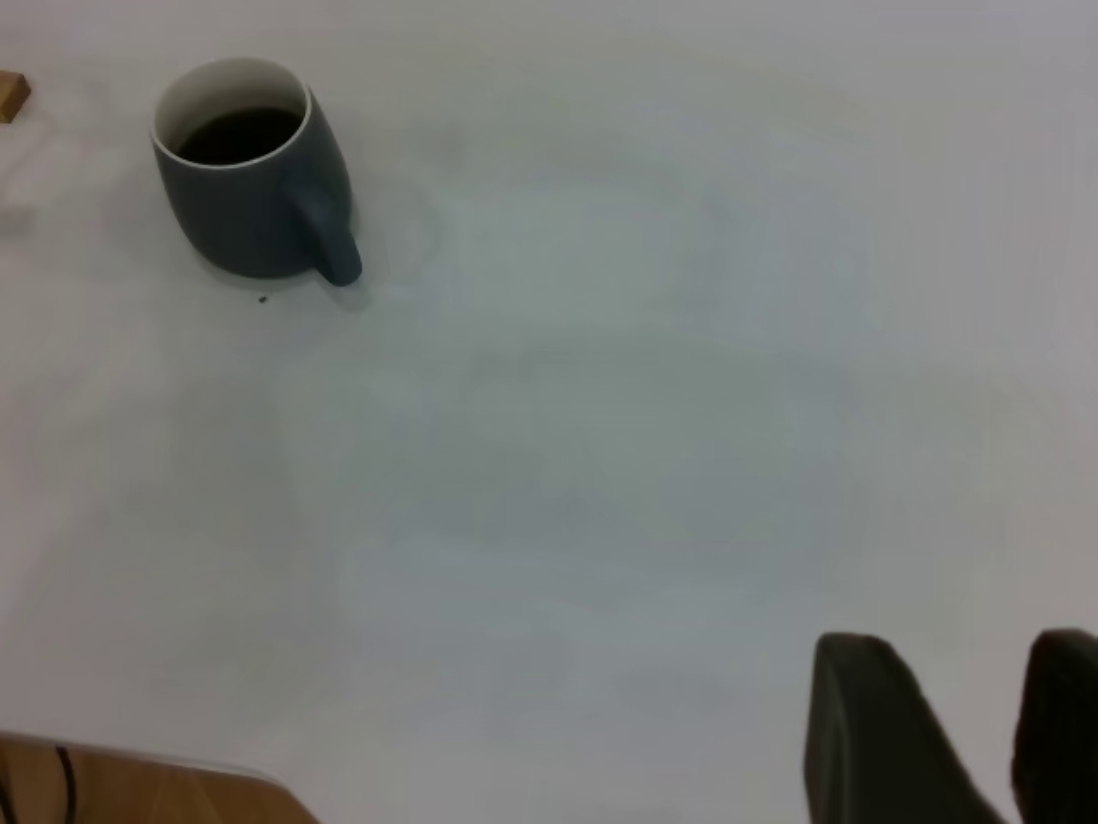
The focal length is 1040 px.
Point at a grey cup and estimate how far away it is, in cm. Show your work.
Pixel: (258, 198)
Edges: (220, 62), (286, 277)
Size in the image = √((286 − 220)² + (277 − 62)²) = 225 px
Physical size ≈ 11.5 cm
Depth = focal length × physical size ÷ size in the image = 1040 × 11.5 ÷ 225 = 53.2 cm
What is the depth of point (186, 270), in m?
0.58
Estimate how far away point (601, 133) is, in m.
0.64
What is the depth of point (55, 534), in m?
0.51
